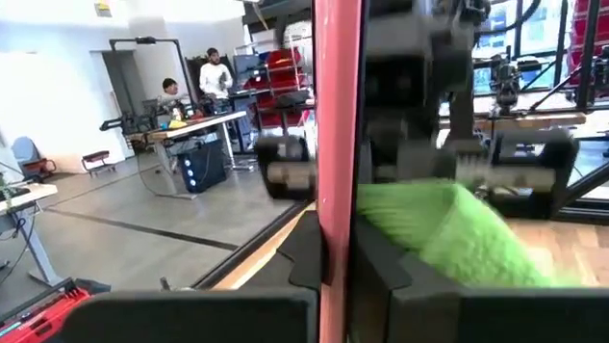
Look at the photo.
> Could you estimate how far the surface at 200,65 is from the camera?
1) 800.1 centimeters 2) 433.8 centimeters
2)
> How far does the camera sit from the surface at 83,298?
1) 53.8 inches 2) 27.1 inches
1)
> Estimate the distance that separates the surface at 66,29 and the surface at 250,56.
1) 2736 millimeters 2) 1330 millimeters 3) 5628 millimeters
1)
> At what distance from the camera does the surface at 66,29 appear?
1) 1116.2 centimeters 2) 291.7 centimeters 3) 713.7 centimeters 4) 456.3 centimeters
4)
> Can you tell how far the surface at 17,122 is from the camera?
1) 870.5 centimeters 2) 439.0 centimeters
2)
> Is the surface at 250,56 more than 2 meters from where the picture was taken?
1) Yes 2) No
1)
